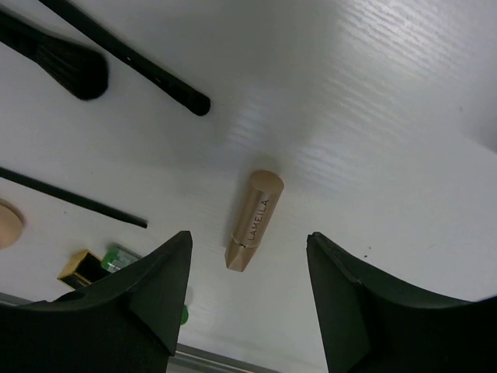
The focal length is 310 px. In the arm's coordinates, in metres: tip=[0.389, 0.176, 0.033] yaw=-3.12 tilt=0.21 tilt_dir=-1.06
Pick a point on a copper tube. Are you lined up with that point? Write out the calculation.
Copper tube: at (265, 189)
Going straight down, the gripper lands at: (254, 192)
Offset right in the picture ≈ 0.006 m
Offset up in the picture ≈ 0.003 m
Picture right, in the arm's axes = (cos(yaw), sin(yaw)) = (cos(-3.12), sin(-3.12)) = (-1.000, -0.022)
Picture up, in the arm's axes = (-sin(yaw), cos(yaw)) = (0.022, -1.000)
Move = offset right * picture right + offset up * picture up = 0.006 * (-1.000, -0.022) + 0.003 * (0.022, -1.000) = (-0.006, -0.003) m
Goal = tip + move = (0.389, 0.176) + (-0.006, -0.003) = (0.383, 0.173) m
Distance to move = sqrt((-0.006)^2 + (-0.003)^2) = 0.007 m
Lined up (within 0.02 m)? 0.007 < 0.02, so yes
